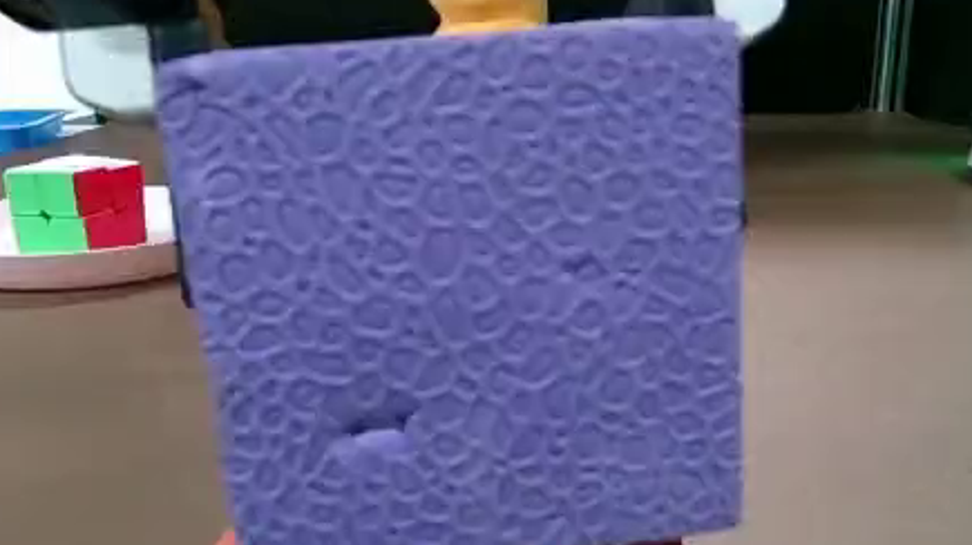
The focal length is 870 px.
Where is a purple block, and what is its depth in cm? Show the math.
Pixel: (463, 244)
Edge pixels: (201, 325), (738, 281)
Size in pixels = sqrt((738 - 201)**2 + (325 - 281)**2) = 539 px
Real size ~ 5.4 cm
Distance = focal length * real size / size in pixels = 870 * 5.4 / 539 = 8.7 cm
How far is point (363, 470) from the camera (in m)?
0.088
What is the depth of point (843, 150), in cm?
93.1
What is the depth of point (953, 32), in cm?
121.7
